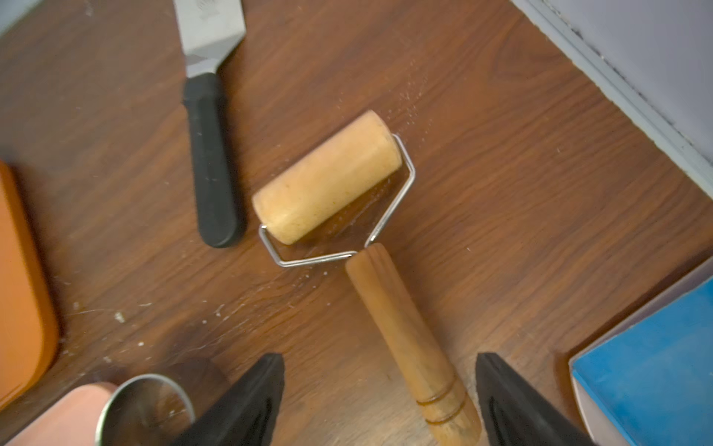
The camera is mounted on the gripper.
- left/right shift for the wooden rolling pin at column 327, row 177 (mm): left 24
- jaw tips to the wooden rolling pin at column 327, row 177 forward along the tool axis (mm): 93
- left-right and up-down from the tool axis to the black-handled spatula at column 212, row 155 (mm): left 123, up 44
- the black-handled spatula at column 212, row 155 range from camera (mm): 201
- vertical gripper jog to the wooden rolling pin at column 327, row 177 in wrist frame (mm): up 41
